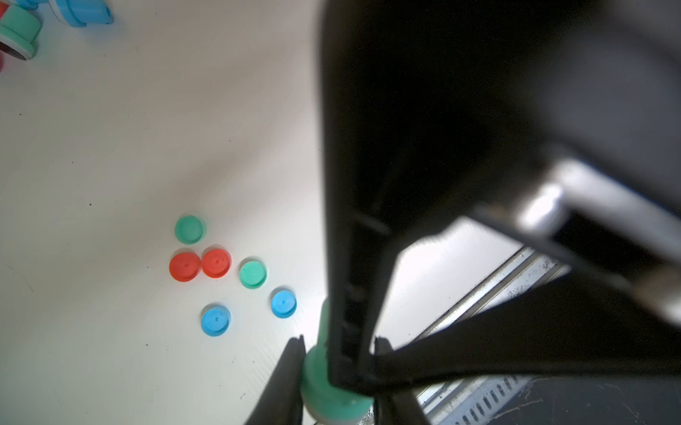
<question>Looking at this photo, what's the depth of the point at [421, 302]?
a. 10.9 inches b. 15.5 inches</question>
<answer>a</answer>
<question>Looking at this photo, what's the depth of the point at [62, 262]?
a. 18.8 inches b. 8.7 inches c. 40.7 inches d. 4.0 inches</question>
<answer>b</answer>
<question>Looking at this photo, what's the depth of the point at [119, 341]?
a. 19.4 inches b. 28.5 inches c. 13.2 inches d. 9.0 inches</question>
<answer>d</answer>
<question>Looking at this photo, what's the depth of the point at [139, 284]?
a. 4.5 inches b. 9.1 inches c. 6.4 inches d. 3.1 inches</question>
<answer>b</answer>
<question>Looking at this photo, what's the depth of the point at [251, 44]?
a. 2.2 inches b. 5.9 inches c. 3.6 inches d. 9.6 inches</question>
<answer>d</answer>
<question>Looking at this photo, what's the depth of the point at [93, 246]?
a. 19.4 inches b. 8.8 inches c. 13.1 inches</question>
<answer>b</answer>
